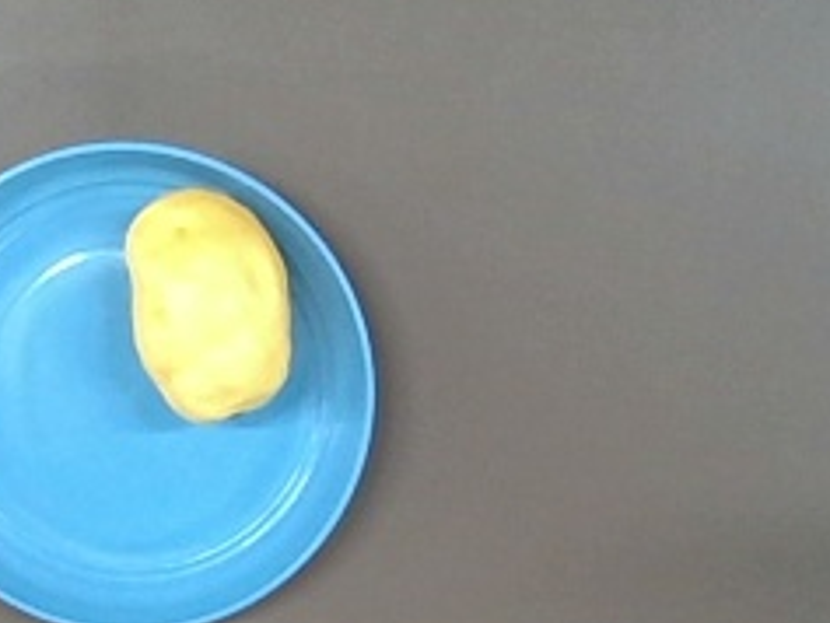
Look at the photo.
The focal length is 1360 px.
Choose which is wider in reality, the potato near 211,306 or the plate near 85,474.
the plate
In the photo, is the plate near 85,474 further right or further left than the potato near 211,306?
left
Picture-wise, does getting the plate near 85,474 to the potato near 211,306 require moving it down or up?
up
